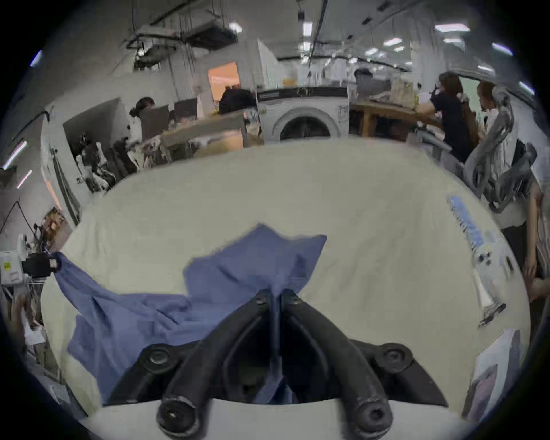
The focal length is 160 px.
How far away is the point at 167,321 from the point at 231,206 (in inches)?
10.48

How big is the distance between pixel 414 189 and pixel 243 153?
650mm

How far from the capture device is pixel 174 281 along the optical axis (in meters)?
0.229

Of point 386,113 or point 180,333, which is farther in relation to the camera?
point 386,113

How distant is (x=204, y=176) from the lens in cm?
53.2

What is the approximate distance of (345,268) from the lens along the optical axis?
0.700 feet

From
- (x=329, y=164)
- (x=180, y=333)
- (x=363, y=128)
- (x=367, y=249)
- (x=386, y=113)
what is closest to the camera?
(x=180, y=333)

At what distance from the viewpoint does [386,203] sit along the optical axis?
0.982 feet

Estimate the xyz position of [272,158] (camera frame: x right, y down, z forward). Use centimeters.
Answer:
(-0.9, -22.4, 56.2)

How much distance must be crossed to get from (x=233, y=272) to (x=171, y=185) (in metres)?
0.513

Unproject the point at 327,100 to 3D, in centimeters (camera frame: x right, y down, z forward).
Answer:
(31.9, -72.9, 78.1)

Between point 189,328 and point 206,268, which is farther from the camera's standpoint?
point 206,268

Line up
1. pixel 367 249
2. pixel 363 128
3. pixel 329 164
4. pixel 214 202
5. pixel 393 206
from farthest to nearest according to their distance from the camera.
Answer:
1. pixel 363 128
2. pixel 329 164
3. pixel 214 202
4. pixel 393 206
5. pixel 367 249

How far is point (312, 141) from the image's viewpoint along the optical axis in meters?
0.696

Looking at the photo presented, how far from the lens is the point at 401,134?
107.3 centimetres

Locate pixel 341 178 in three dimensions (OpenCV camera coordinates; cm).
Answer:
(17.4, -10.7, 39.1)

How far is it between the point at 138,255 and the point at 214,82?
6.448 m

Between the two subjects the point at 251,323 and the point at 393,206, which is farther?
the point at 393,206

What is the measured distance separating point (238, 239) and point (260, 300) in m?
0.199

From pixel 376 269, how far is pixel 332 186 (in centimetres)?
22.8

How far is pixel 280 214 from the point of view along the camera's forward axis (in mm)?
316

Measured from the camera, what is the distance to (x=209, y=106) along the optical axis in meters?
4.582

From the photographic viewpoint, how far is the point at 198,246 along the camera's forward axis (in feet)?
0.924
